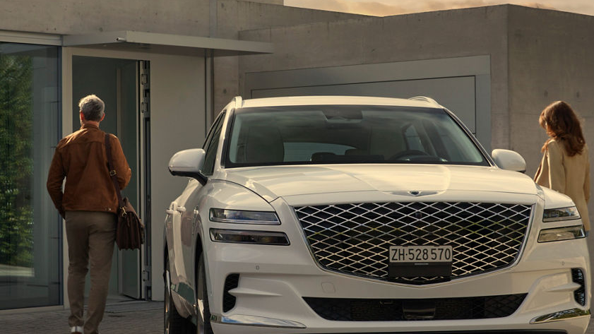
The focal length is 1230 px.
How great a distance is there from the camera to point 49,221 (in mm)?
14085

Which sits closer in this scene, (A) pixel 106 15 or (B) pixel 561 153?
(B) pixel 561 153

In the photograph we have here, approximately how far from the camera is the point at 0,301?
13.6m

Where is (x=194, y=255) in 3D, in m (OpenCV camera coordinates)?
(-0.66, 0.57, 7.88)

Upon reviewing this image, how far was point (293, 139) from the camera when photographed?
8.51 m

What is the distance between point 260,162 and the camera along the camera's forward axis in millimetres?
8301

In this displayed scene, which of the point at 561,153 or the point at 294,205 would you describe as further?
the point at 561,153

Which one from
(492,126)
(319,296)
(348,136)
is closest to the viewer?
(319,296)

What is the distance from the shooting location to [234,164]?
8.33 meters

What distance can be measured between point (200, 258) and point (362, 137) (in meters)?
1.59

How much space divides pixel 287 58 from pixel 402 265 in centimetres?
881

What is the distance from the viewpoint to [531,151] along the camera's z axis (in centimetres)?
1374

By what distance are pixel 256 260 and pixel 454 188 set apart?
1282 millimetres

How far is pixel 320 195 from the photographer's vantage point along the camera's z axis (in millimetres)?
7181

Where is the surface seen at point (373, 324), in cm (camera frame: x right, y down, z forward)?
(44, 91, 707)

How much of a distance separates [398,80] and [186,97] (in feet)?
9.14

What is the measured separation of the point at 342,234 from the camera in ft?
23.2

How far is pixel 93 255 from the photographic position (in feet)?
34.5

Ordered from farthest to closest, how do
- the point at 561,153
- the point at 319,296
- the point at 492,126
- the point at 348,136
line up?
the point at 492,126 → the point at 561,153 → the point at 348,136 → the point at 319,296

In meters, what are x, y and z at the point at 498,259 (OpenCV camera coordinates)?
(1.18, 0.54, 7.23)

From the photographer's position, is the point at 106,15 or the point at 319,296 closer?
the point at 319,296

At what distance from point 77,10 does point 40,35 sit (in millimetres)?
550

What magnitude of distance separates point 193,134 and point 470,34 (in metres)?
3.84
